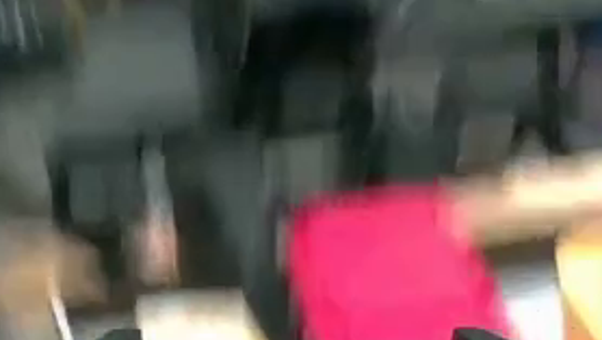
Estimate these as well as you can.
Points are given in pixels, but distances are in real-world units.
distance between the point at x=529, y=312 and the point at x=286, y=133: 17.5 inches
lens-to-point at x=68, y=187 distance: 9.3 inches
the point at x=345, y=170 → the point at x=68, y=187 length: 3.9 inches
